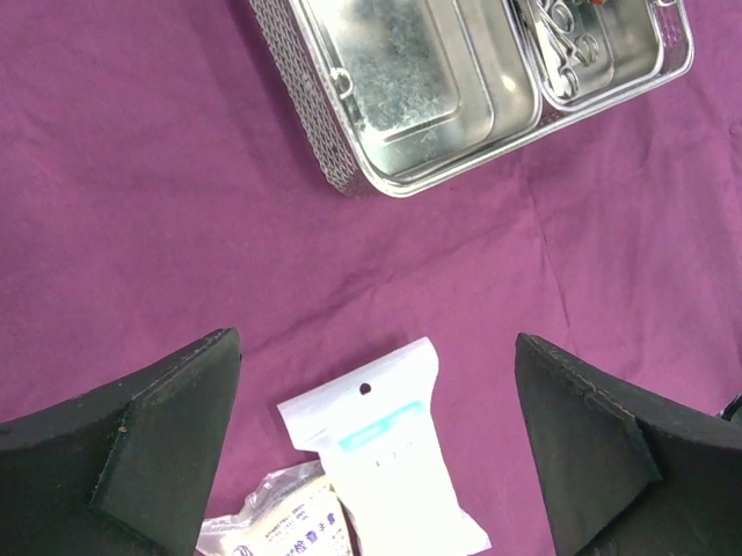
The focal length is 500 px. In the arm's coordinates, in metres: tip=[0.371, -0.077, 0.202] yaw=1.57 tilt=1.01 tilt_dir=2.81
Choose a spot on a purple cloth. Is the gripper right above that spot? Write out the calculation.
Purple cloth: pixel (122, 219)
Going straight down, the gripper lands at: (246, 325)
Gap right in the image: about -0.071 m
Gap up in the image: about 0.061 m
Image right, in the arm's axes = (cos(yaw), sin(yaw)) = (cos(1.57), sin(1.57)) = (0.001, 1.000)
Image up, in the arm's axes = (-sin(yaw), cos(yaw)) = (-1.000, 0.001)
Move = gap right * image right + gap up * image up = -0.071 * (0.001, 1.000) + 0.061 * (-1.000, 0.001) = (-0.061, -0.071) m
New position = tip + move = (0.371, -0.077) + (-0.061, -0.071) = (0.310, -0.148) m
Distance to move = sqrt((-0.061)^2 + (-0.071)^2) = 0.094 m
Lined up (within 0.02 m)? 0.094 >= 0.02, so no
